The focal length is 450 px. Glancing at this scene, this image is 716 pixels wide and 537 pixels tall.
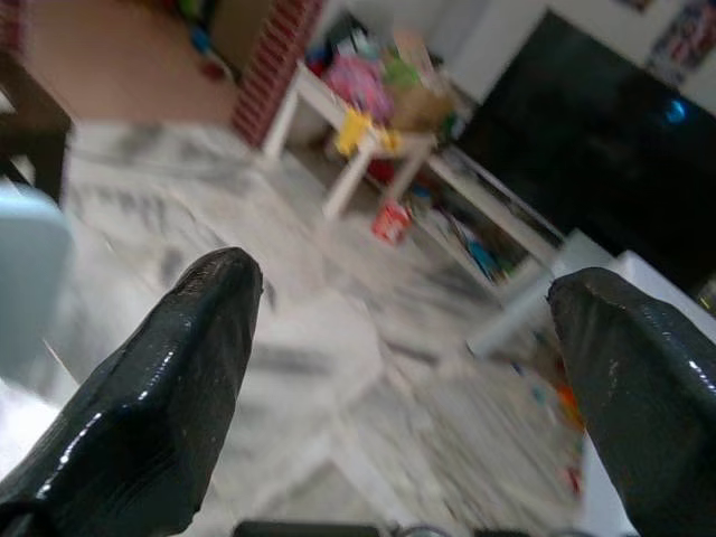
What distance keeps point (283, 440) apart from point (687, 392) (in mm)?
1023

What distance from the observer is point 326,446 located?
3.392ft

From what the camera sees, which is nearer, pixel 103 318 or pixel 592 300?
pixel 592 300

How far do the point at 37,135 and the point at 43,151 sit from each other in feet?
0.11

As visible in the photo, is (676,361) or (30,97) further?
(30,97)

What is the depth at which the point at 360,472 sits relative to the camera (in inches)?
40.56

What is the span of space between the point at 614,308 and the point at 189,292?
72mm

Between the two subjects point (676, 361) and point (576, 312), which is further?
point (576, 312)

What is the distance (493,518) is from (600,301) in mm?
1232

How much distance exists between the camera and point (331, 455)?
1024 mm

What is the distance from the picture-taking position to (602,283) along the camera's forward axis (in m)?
0.10

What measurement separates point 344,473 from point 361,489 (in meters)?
0.05

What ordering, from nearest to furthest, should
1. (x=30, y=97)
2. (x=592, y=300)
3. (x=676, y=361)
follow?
1. (x=676, y=361)
2. (x=592, y=300)
3. (x=30, y=97)

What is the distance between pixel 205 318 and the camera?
0.07 m

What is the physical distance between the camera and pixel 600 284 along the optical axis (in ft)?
0.32

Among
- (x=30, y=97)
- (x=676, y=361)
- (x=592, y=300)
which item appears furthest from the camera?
(x=30, y=97)

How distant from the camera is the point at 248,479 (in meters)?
0.91

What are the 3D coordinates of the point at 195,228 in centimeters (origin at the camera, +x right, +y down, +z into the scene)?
(-47.7, -11.2, 132.4)

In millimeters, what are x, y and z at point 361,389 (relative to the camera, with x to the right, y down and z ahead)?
(10, 327, 1205)

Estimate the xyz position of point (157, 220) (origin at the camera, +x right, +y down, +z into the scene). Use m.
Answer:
(-0.566, -0.130, 1.274)

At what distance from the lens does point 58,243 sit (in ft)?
1.20

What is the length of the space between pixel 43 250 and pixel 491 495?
1161mm

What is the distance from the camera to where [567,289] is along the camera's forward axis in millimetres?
102
